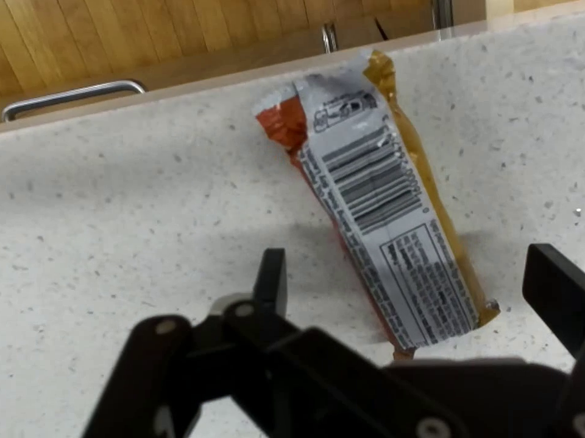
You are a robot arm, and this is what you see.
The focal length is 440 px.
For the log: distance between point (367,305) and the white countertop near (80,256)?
13 centimeters
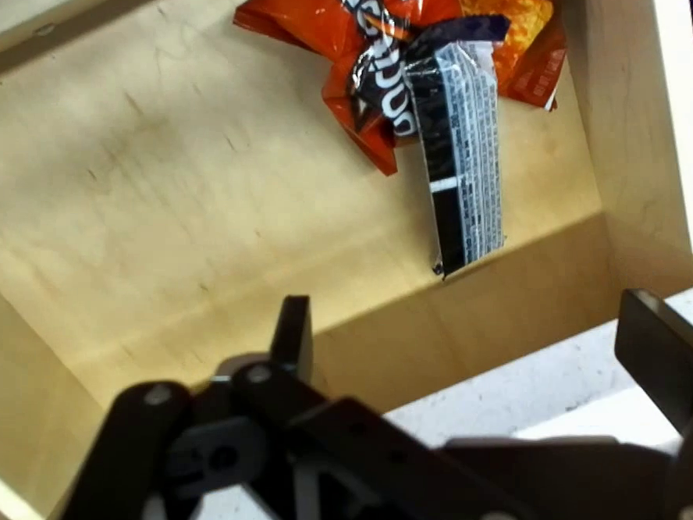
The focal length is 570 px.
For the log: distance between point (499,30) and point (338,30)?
7 centimeters
